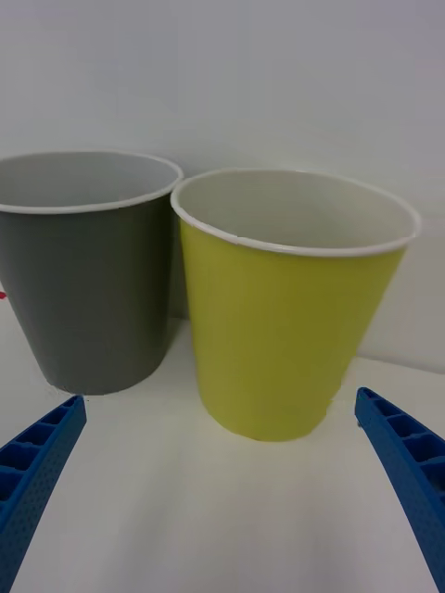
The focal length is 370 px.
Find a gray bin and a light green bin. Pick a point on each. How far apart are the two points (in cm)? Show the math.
Gray bin: pixel (88, 279), depth ≈ 31.6 cm
Light green bin: pixel (287, 324), depth ≈ 27.2 cm
Difference in the image plane ≈ 16.8 cm
Depth difference = 31.6 - 27.2 = 4.4 cm
Straight-line distance = √(difference in the image plane² + depth difference²) = √(16.8² + 4.4²) = 17.4 cm
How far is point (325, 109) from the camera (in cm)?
36.1
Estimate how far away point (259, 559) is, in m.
0.28
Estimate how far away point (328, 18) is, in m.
0.33
